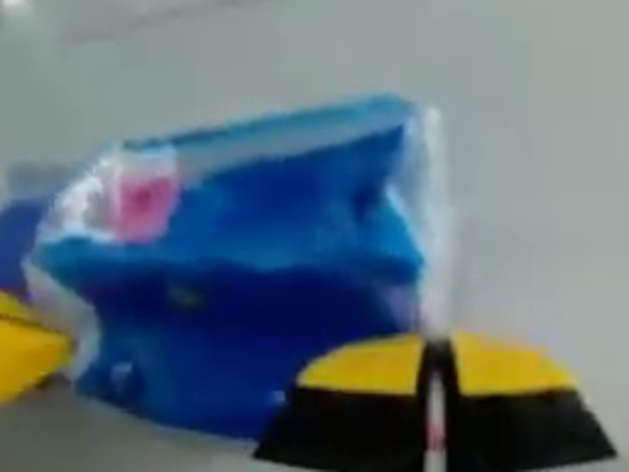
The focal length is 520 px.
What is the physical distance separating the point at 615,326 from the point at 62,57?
1.412ft

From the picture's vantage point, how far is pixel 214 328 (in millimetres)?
160

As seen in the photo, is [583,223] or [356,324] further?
[583,223]

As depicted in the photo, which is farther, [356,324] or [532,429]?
[356,324]

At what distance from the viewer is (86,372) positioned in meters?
0.175

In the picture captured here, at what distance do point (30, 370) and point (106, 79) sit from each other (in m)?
0.246

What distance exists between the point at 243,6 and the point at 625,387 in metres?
0.304

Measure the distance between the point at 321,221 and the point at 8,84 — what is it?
0.417 meters

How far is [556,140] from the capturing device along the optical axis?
0.629 ft

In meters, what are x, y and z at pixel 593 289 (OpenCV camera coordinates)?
(0.095, 0.023, 0.163)

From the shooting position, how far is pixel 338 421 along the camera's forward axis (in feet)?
0.284

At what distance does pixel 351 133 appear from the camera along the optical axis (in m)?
0.150

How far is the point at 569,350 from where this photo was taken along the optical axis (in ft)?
0.521

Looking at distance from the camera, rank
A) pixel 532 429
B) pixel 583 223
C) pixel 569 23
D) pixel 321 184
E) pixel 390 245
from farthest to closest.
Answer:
pixel 569 23 → pixel 583 223 → pixel 321 184 → pixel 390 245 → pixel 532 429

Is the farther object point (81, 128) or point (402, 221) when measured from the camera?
point (81, 128)

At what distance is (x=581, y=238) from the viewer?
172 millimetres

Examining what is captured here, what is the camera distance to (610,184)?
0.573ft

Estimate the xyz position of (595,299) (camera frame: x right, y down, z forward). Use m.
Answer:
(0.095, 0.026, 0.161)

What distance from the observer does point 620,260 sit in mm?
162

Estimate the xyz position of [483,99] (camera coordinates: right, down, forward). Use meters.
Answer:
(0.074, -0.060, 0.214)

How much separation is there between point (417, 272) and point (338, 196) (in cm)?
3.2

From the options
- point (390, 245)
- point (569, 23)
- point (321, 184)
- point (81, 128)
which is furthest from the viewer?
point (81, 128)

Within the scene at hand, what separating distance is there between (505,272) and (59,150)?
28.8 centimetres
